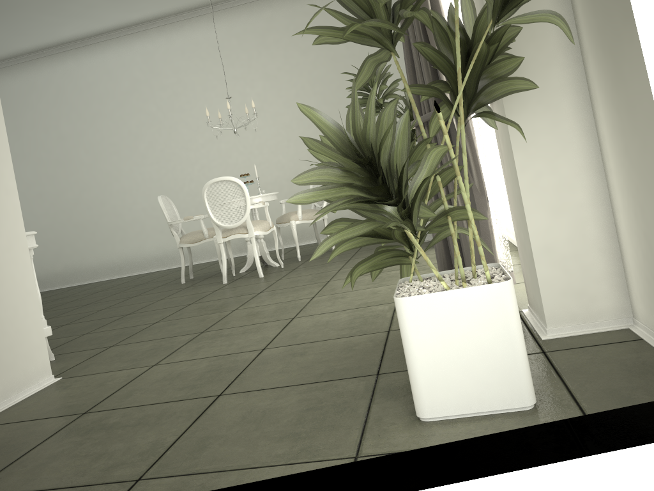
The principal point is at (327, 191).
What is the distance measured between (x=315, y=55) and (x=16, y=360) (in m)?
6.80

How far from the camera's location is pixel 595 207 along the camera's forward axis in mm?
2061

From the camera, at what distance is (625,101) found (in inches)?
67.5

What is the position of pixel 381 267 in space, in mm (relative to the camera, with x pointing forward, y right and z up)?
(1888, 183, -252)

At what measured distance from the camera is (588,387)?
62.8 inches

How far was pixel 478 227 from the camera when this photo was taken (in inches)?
96.9

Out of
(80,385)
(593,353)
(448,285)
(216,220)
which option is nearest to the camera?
(448,285)

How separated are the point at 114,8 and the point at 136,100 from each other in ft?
4.98

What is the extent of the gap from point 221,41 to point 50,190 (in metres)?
3.90

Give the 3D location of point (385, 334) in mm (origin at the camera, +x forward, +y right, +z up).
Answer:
(2586, 268, -650)

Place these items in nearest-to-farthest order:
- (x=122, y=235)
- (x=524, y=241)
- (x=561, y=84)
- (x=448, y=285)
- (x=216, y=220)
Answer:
(x=448, y=285) → (x=561, y=84) → (x=524, y=241) → (x=216, y=220) → (x=122, y=235)

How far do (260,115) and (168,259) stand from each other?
281 centimetres

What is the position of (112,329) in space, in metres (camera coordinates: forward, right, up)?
(4.20, -1.60, -1.02)

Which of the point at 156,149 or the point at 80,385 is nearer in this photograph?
the point at 80,385

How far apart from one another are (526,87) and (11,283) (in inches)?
99.2

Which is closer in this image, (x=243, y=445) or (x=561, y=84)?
(x=243, y=445)

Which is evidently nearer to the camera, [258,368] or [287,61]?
[258,368]

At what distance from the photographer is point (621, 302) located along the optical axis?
2.05 meters

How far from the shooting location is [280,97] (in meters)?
8.83

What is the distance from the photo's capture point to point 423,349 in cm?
156

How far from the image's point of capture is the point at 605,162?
2.01 m

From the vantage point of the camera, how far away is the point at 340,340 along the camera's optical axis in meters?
2.63

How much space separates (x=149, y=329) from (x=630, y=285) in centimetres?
305
